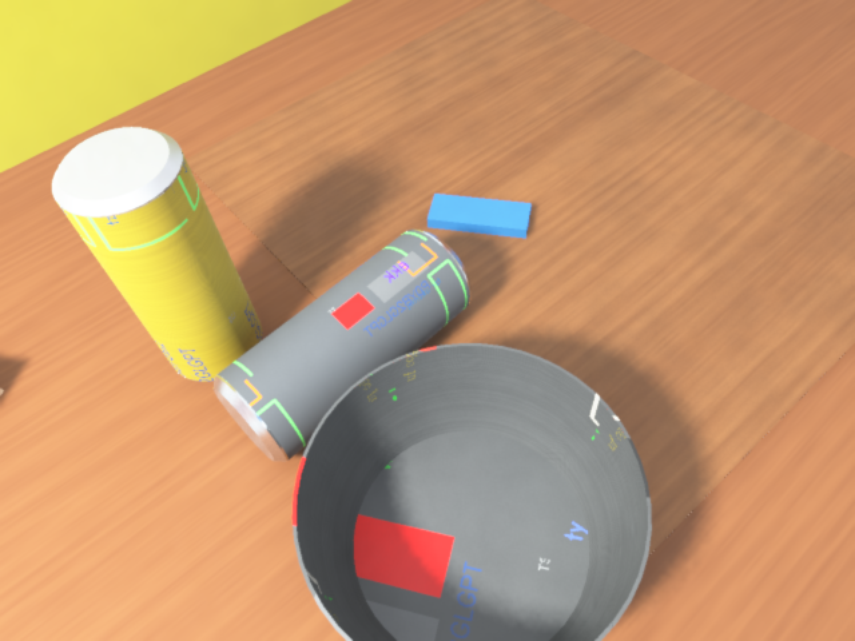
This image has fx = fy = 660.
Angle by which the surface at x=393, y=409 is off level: 75 degrees
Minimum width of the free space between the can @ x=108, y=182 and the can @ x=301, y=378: 1.8 cm
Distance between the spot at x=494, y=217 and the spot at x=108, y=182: 22.5 cm
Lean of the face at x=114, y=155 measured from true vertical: 90 degrees
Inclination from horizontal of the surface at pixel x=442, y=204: 0 degrees
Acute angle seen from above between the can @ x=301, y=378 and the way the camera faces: 50 degrees
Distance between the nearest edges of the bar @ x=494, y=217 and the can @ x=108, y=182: 12.0 cm
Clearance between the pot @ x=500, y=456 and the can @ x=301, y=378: 1.6 cm
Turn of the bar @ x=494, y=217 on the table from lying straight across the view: 12 degrees
